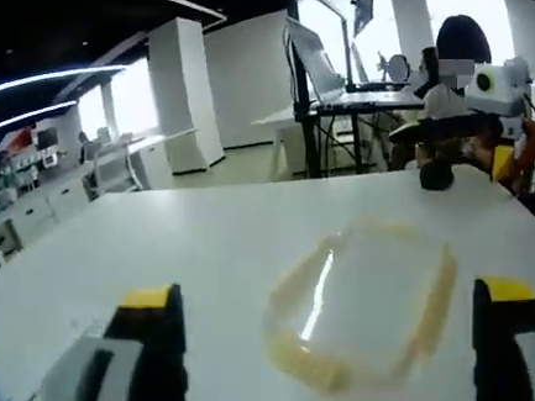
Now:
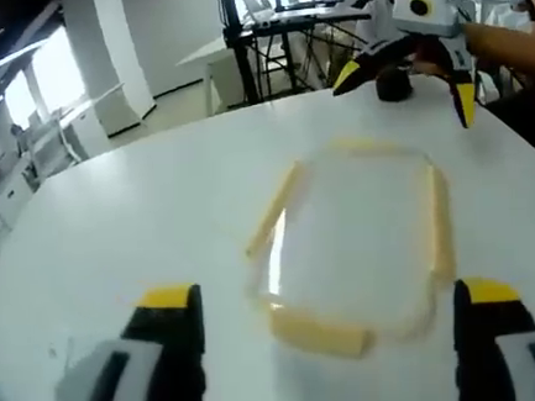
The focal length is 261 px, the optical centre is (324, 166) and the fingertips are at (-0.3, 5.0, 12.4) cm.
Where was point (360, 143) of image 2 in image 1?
[395, 225]
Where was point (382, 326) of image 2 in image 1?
[361, 370]
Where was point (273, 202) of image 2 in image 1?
[303, 263]
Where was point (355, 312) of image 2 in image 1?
[346, 354]
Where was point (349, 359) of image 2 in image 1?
[327, 392]
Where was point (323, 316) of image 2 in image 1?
[319, 353]
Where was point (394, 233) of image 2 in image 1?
[396, 304]
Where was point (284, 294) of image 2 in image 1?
[294, 334]
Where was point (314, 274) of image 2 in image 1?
[322, 324]
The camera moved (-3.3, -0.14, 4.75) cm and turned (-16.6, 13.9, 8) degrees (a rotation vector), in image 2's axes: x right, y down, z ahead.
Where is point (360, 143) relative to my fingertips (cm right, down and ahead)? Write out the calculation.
In image 1: (395, 225)
Lens distortion: too large to triangulate
Estimated depth ≈ 32.4 cm
Right of the camera = (x − centre x) × depth / focal length = (360 − 324) × 32.4 / 261 = 4.5 cm
Down from the camera = (y − centre y) × depth / focal length = (143 − 166) × 32.4 / 261 = -2.9 cm
From the fingertips = (right, down, depth) − fingertips = (4.5, -2.9, 32.4) − (-0.3, 5.0, 12.4) = (4.8, -7.9, 20.0) cm
Between the fingers? no
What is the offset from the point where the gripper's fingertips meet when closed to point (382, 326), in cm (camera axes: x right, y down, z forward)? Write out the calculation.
In image 1: (361, 370)
Lens distortion: too large to triangulate
Estimated depth ≈ 14.7 cm
Right of the camera ≈ 3.9 cm
Down from the camera ≈ 10.7 cm
From the fingertips = (right, down, depth) − fingertips = (3.9, 10.7, 14.7) − (-0.3, 5.0, 12.4) = (4.2, 5.7, 2.3) cm
Between the fingers? no
